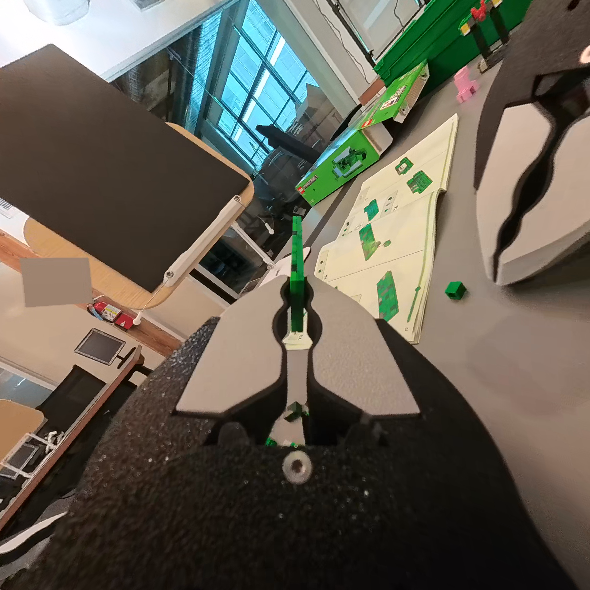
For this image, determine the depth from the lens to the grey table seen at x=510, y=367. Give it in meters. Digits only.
0.127
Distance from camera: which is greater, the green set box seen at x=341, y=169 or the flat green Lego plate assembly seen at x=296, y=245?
green set box
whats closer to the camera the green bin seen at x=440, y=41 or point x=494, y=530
point x=494, y=530
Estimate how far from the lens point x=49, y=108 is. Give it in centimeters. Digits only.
42.8
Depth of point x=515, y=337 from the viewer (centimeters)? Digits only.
13.4
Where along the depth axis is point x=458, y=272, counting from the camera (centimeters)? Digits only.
19.1
